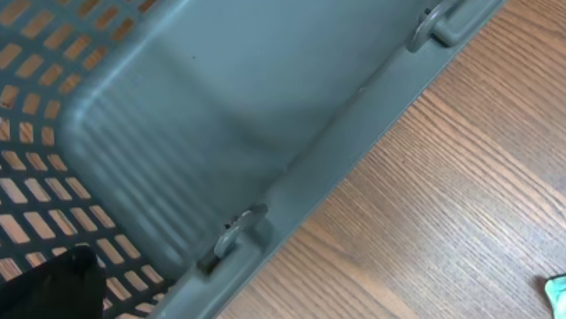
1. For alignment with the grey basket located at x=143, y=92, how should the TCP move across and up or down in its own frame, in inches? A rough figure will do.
7 inches left and 4 inches down
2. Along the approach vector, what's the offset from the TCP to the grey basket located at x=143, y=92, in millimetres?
334 millimetres
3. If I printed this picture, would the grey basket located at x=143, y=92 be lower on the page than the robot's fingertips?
no
